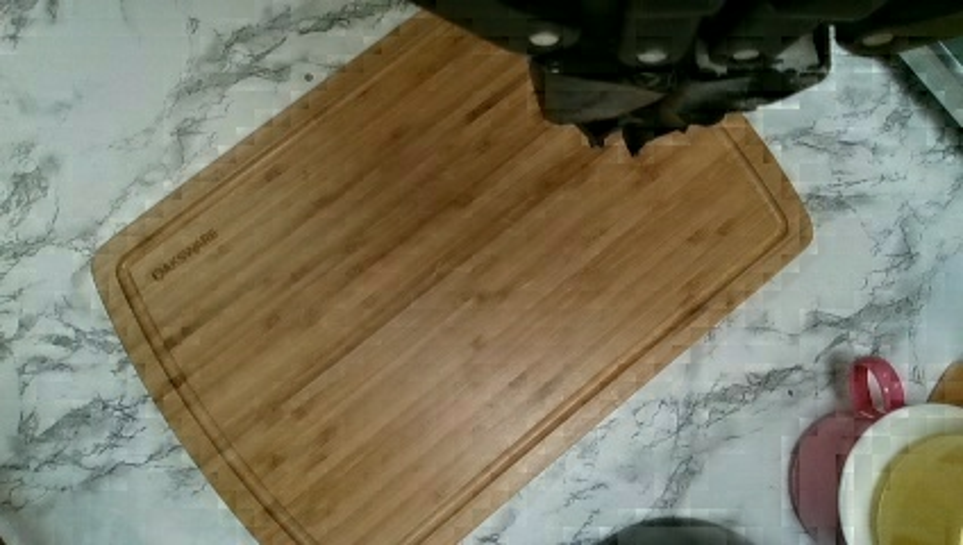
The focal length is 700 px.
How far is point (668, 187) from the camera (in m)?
0.472
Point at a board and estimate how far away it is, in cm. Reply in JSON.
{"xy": [432, 307], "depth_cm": 45.8}
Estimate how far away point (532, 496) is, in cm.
45.8
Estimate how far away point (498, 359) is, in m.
0.454
